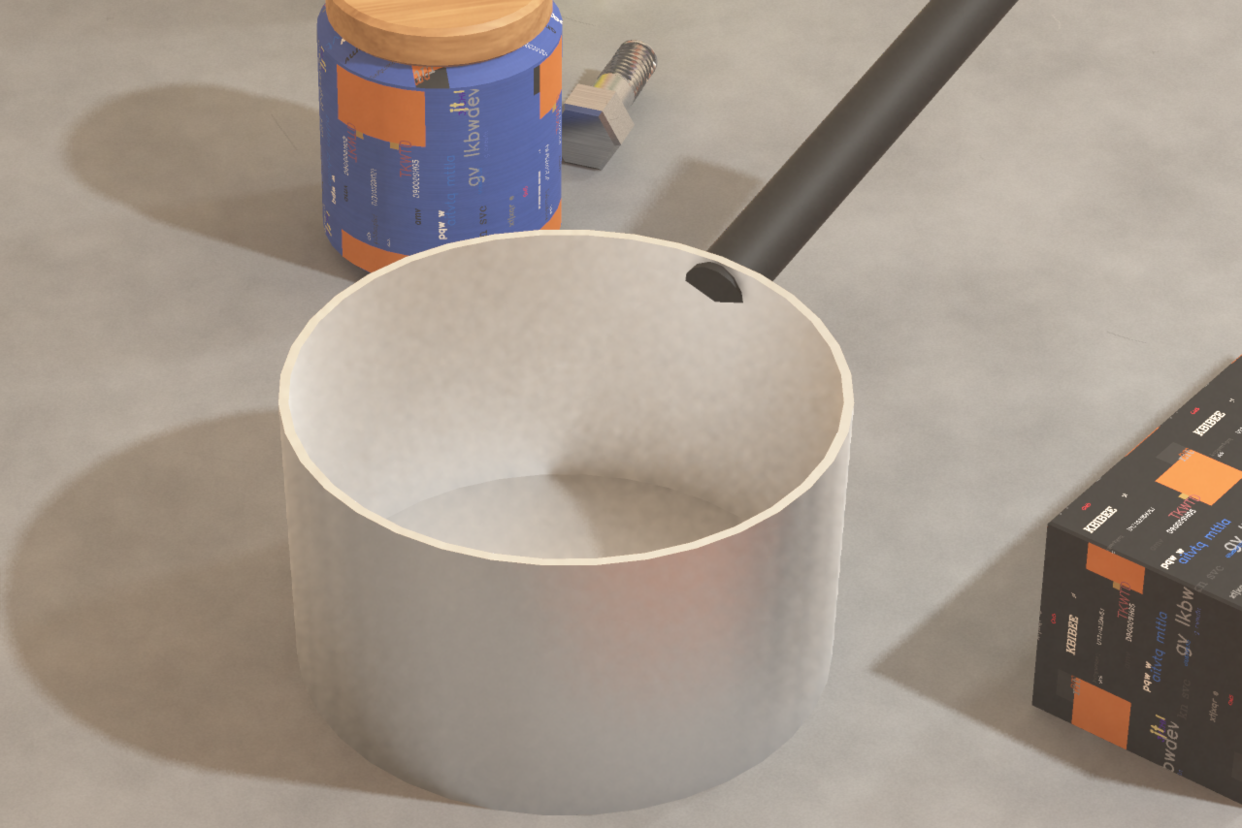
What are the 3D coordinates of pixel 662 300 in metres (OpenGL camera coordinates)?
(0.013, 0.036, -1.383)

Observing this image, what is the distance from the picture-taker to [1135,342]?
1.498 metres

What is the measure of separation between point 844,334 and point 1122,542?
0.228 meters

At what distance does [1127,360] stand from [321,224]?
286 millimetres

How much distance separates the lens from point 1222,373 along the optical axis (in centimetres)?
136.2

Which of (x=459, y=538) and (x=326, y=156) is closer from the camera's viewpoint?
(x=459, y=538)

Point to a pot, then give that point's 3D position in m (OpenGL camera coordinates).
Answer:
(588, 459), at (-0.010, -0.014, -1.424)

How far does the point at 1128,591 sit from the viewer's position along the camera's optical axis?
4.242 feet

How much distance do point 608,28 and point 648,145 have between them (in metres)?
0.082

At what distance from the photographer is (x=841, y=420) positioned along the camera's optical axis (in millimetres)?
1299

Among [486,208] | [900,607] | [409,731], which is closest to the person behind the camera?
[409,731]

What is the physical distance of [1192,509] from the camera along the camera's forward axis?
4.284 feet

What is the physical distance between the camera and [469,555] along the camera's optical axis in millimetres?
1245

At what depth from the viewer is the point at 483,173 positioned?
148.7 cm

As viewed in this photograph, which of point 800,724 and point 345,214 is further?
point 345,214

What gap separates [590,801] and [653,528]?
5.29 inches

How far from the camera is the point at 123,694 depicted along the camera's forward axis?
1342 millimetres

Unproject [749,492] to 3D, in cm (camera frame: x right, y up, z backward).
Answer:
(4.1, -2.5, -140.1)
